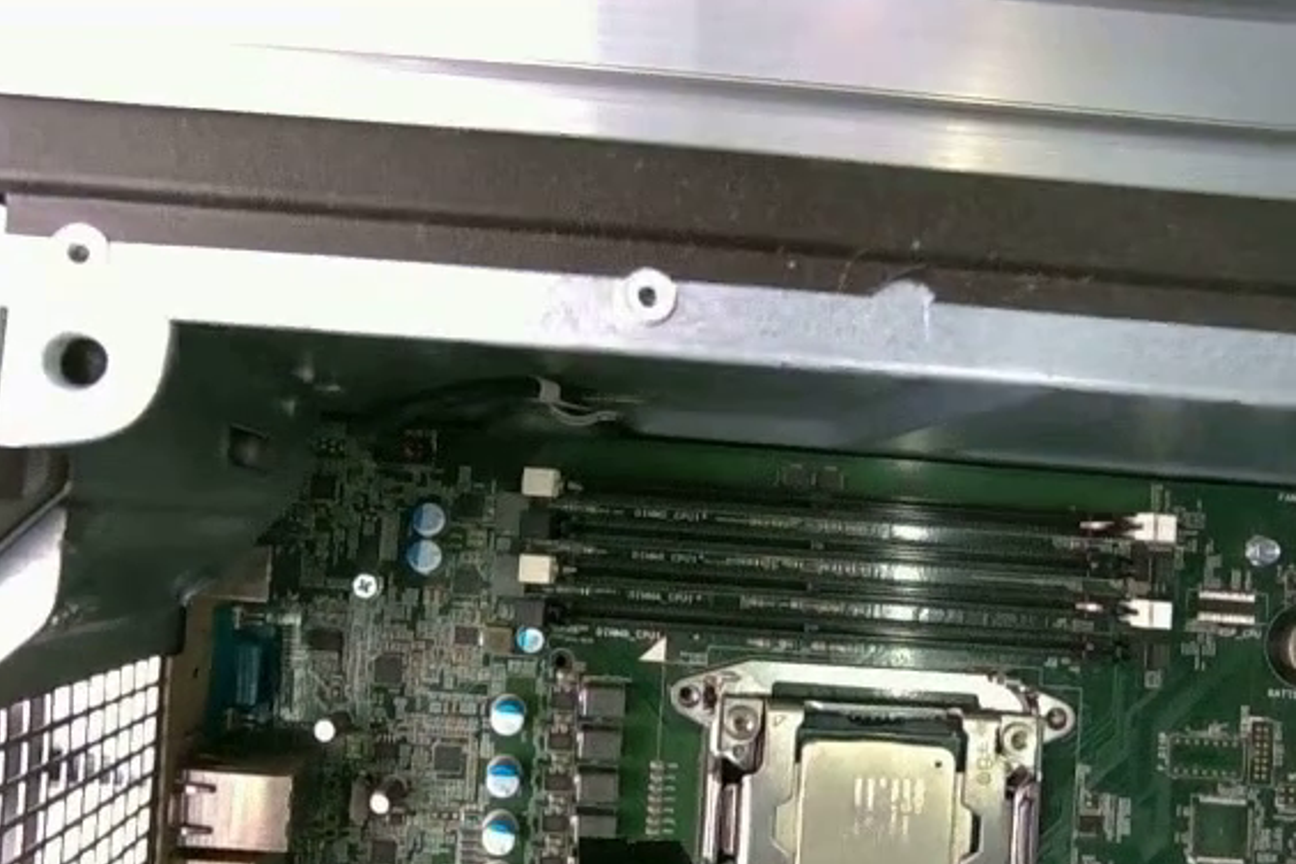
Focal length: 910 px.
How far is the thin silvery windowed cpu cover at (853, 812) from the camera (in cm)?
22.8
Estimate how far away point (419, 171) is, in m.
0.079
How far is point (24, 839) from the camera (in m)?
0.139
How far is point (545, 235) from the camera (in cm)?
8.0
